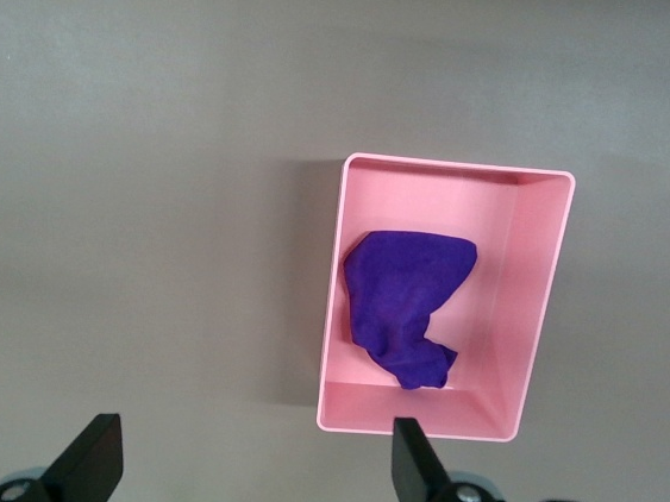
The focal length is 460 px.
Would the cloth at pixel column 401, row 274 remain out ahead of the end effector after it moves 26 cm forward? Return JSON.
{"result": true}
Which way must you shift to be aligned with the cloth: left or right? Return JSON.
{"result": "right"}
